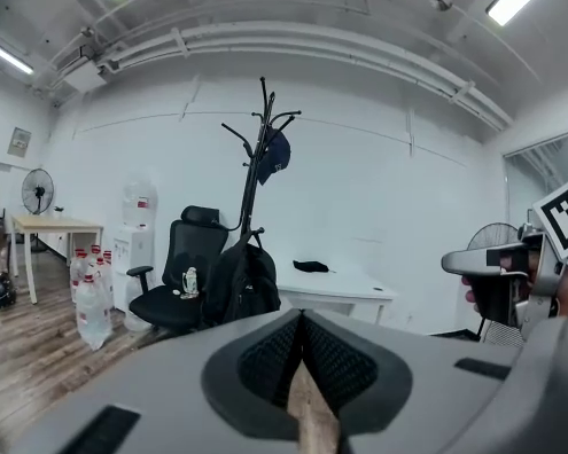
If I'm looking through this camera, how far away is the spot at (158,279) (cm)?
152.6 centimeters
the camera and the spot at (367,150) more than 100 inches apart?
No
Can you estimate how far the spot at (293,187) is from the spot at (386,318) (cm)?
157.1 centimeters
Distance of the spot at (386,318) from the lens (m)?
1.438 meters
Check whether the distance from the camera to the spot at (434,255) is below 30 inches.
No
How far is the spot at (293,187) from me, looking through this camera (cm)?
148.9 centimeters
